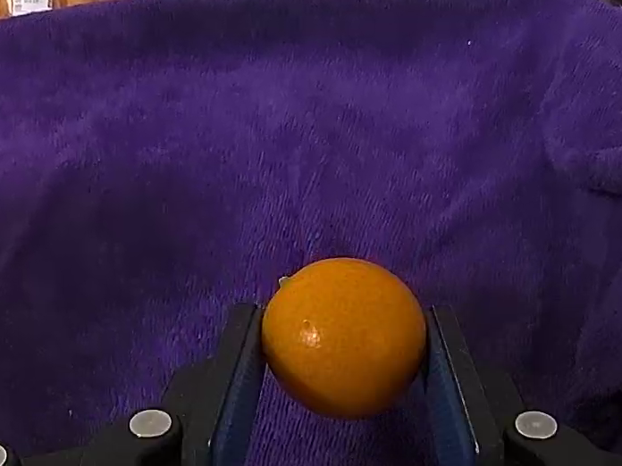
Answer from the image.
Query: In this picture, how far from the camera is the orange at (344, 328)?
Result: about 10.2 cm
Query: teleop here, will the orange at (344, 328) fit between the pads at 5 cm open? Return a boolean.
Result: true
